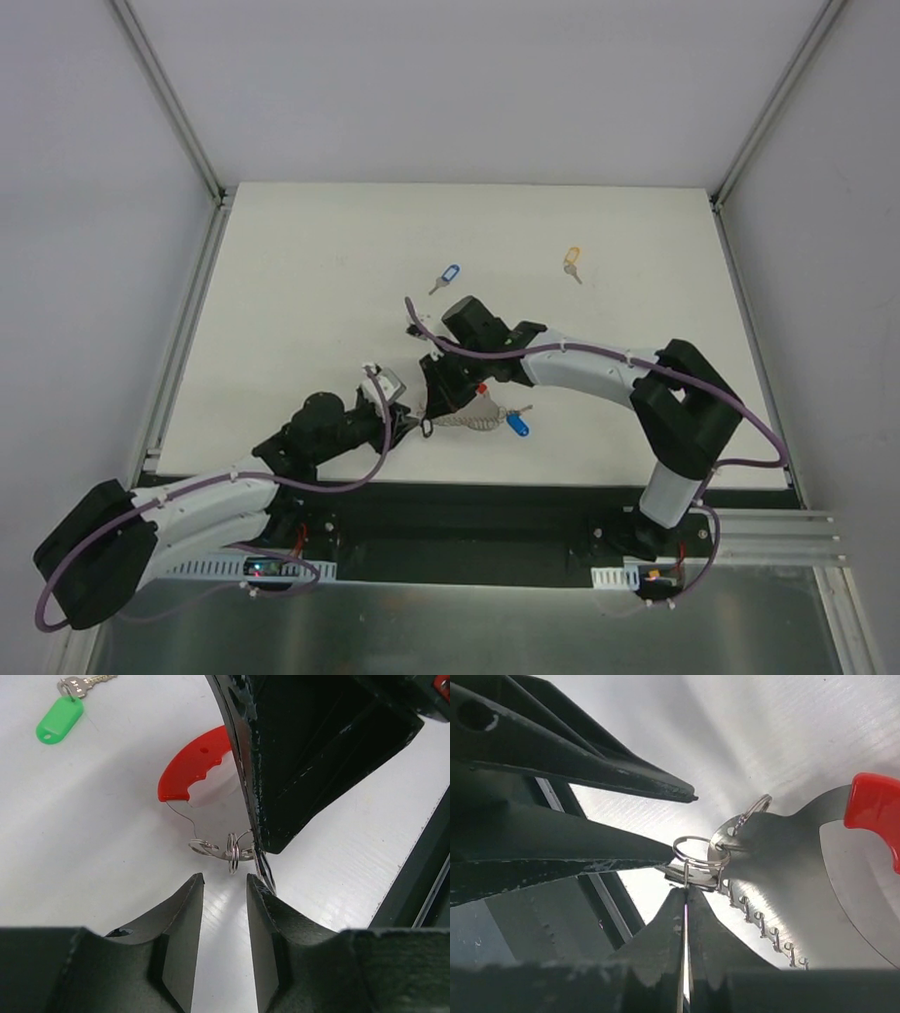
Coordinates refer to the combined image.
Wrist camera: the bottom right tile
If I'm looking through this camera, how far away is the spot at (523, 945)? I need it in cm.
Maybe 33.6 cm.
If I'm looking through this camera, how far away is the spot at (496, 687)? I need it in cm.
Maybe 13.4 cm.
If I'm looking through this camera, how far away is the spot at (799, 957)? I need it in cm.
Maybe 18.2 cm.
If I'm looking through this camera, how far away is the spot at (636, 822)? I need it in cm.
Maybe 23.5 cm.
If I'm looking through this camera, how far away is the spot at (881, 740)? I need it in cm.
Maybe 15.2 cm.
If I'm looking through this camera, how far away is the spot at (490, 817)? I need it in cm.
Maybe 14.3 cm.
